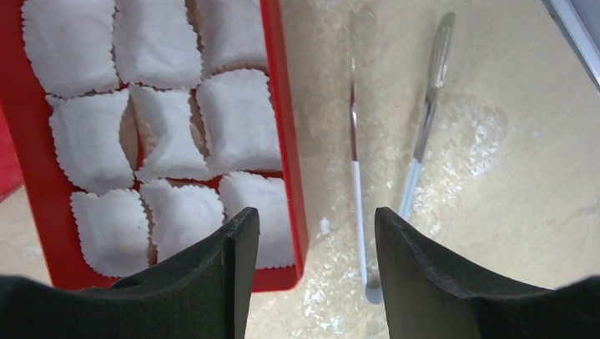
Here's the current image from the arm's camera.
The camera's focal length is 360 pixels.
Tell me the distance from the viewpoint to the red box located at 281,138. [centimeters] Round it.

I'd say 25 centimeters.

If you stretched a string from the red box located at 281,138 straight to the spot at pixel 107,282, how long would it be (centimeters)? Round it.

Close to 22 centimeters.

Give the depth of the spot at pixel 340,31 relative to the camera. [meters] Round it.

The depth is 0.29 meters.

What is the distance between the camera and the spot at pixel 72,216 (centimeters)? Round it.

Around 32 centimeters.

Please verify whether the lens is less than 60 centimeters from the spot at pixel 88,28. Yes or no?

yes

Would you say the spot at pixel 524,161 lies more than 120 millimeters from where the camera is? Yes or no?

yes

